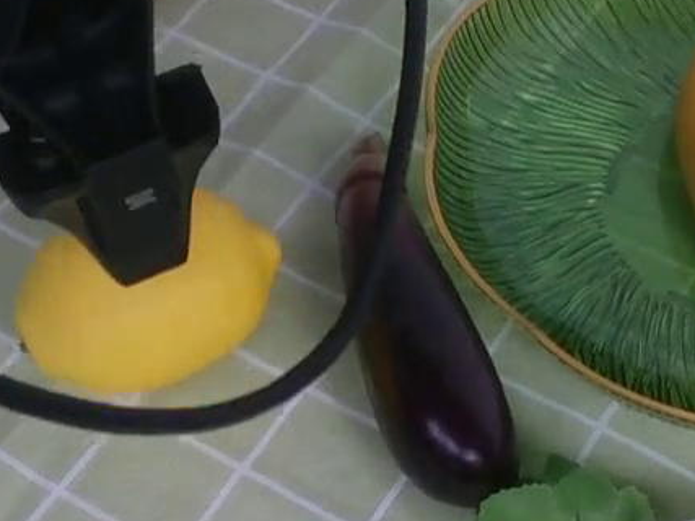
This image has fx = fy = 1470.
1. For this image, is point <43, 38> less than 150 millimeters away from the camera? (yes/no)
no
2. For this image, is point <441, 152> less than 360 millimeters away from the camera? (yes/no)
no
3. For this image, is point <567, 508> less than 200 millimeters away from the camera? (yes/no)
no
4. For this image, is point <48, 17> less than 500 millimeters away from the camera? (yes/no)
yes
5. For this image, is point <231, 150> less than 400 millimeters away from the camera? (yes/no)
no
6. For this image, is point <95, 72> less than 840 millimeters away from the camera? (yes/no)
yes
